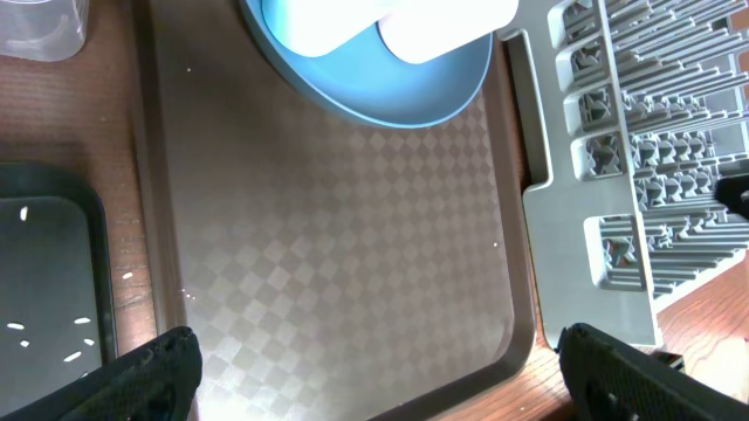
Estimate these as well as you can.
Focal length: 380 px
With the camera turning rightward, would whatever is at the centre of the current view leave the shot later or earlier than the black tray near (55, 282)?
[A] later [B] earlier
A
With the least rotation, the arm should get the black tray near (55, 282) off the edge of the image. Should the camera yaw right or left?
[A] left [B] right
B
